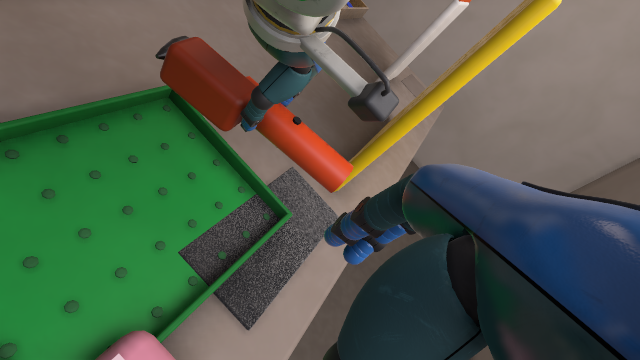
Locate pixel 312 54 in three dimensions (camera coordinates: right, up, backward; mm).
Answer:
(-5, 81, -218)

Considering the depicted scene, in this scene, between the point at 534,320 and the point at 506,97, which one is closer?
the point at 534,320

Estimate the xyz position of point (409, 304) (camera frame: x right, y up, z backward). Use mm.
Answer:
(21, -29, -80)

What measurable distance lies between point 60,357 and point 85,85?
34.6 cm

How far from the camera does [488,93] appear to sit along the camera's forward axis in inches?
91.42

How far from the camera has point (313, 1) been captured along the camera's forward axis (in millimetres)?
169

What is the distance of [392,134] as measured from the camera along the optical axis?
0.556 meters

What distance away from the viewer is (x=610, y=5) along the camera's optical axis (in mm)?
1881

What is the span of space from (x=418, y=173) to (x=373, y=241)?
0.275 feet

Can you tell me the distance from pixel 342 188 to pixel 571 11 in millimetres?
2137

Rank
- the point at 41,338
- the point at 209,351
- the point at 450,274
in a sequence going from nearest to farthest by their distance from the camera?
the point at 450,274 < the point at 41,338 < the point at 209,351

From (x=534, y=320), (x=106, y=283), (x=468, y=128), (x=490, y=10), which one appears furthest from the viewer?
(x=468, y=128)

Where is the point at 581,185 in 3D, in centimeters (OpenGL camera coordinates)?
(177.5, -3.7, -230.1)

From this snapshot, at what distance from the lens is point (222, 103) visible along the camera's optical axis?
327 millimetres

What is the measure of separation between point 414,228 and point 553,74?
8.373 feet

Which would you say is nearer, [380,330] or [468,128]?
[380,330]

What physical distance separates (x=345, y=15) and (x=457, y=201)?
1.373 meters

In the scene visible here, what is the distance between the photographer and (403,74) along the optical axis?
1408mm

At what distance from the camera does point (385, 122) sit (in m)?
1.021

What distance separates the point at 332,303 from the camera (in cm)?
145.0

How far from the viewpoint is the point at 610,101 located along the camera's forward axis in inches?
80.75

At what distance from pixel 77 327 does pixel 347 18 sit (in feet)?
4.407

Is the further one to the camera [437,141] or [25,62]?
[437,141]
